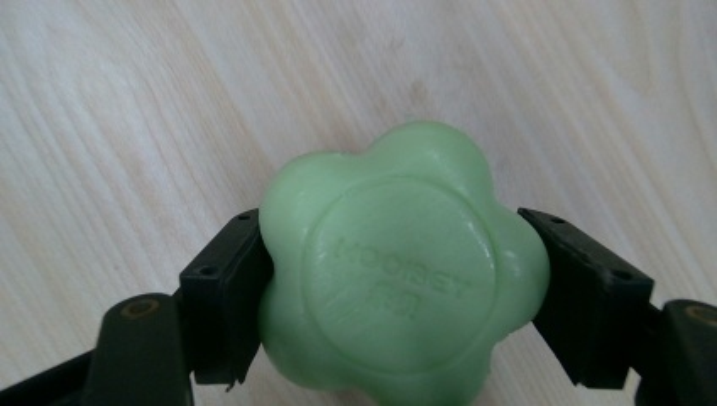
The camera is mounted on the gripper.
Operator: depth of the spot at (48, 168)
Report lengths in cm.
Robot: Approximately 11.1 centimeters.
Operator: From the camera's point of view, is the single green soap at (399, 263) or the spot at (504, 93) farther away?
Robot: The spot at (504, 93) is the more distant one.
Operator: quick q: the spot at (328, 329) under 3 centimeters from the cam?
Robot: No
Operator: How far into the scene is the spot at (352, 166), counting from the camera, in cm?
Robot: I'd estimate 7.2 centimeters.
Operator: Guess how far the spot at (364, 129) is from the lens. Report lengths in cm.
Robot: It's 12.2 centimeters away.
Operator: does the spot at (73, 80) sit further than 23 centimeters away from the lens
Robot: No
